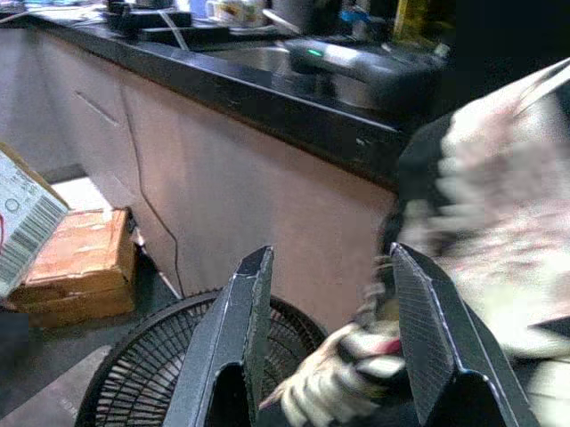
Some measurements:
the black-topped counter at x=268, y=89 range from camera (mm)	434
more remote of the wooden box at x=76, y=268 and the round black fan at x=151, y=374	wooden box
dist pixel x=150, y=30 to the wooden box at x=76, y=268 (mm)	611
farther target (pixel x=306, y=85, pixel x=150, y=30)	pixel x=150, y=30
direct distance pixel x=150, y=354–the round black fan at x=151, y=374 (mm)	26
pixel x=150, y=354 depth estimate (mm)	442
